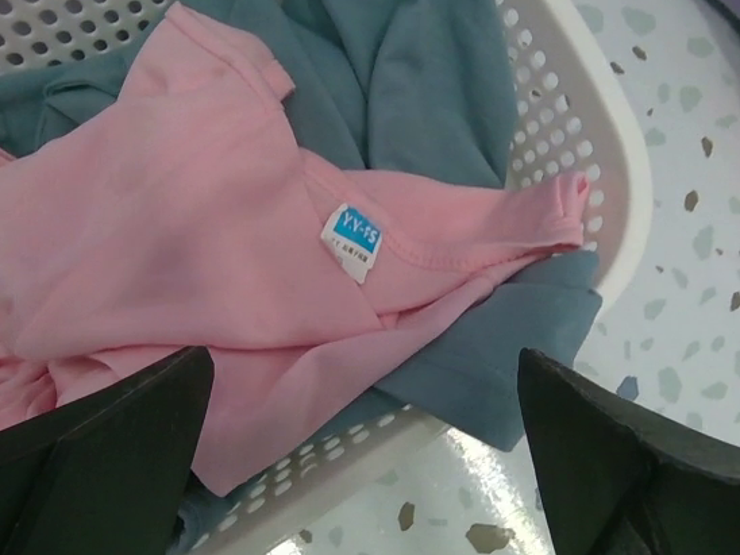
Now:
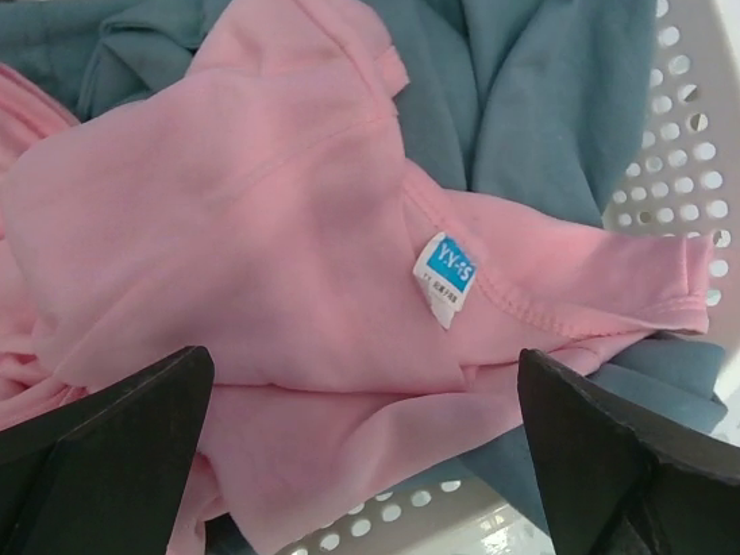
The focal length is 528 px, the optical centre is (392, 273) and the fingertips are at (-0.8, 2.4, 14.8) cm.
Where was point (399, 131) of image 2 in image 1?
[287, 123]
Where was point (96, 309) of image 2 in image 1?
[43, 292]
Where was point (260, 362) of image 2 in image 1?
[192, 326]
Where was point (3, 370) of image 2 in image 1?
out of view
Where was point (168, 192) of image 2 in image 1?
[96, 196]
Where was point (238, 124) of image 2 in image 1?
[150, 135]
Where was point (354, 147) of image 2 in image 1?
[250, 140]
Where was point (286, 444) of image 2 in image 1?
[224, 393]
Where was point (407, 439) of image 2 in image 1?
[331, 377]
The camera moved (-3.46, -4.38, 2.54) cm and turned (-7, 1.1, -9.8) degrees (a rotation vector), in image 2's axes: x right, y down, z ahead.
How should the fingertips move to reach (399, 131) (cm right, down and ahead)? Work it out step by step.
In image 1: (287, 123)
Lens distortion: small
Without the rotation = (287, 123) rotated by (7, -1.1, 9.8) degrees = (306, 32)
Disparity in y = 32 - 131 = -99 px
Pixels from centre = 32 - 273 = -241 px
Depth = (focal length × move down - pixels from centre × move ahead) / disparity = (528 × (-4.38) - (-241) × 2.54) / (-99) = (-2312.64 - (-612.14)) / (-99) = -1700.5 / (-99) = 17.2 cm
Right of the camera = (x - centre x) × depth / focal length = (399 - 392) × 17.2 / 528 = 0.2 cm
Down from the camera = (y - centre y) × depth / focal length = (131 - 273) × 17.2 / 528 = -4.6 cm
From the fingertips = (right, down, depth) - fingertips = (0.2, -4.6, 17.2) - (-0.8, 2.4, 14.8) = (1.0, -7.0, 2.4) cm
Is that point where the fingertips would close? no
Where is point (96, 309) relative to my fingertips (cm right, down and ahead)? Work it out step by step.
In image 1: (43, 292)
Lens distortion: small
Without the rotation = (43, 292) rotated by (7, -1.1, 9.8) degrees = (32, 165)
Disparity in y = 165 - 309 = -144 px
Pixels from centre = 165 - 273 = -108 px
Depth = (focal length × move down - pixels from centre × move ahead) / disparity = (528 × (-4.38) - (-108) × 2.54) / (-144) = (-2312.64 - (-274.32)) / (-144) = -2038.32 / (-144) = 14.2 cm
Right of the camera = (x - centre x) × depth / focal length = (96 - 392) × 14.2 / 528 = -8.0 cm
Down from the camera = (y - centre y) × depth / focal length = (309 - 273) × 14.2 / 528 = 1.0 cm
From the fingertips = (right, down, depth) - fingertips = (-8.0, 1.0, 14.2) - (-0.8, 2.4, 14.8) = (-7.2, -1.4, -0.6) cm
Is that point where the fingertips would close? no
